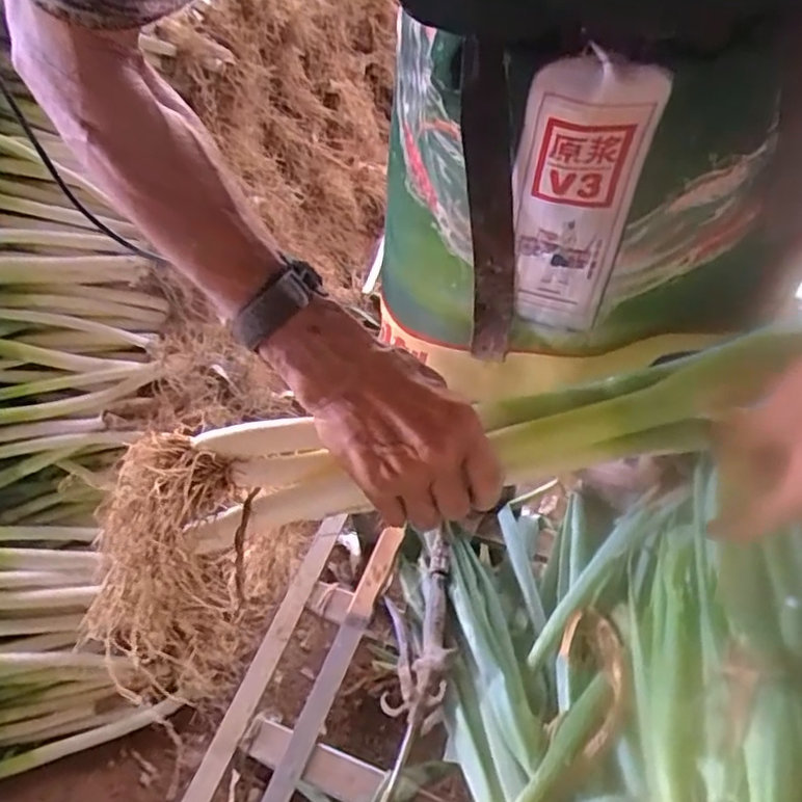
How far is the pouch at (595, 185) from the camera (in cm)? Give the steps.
Edges: (610, 57), (525, 319)
True span ≈ 18.5 cm
Span in the image = √((610 - 525)² + (319 - 57)²) = 275 px
Focal length ≈ 670 px
Depth = focal length · true span / span in the image = 670 · 18.5 / 275 = 45.1 cm
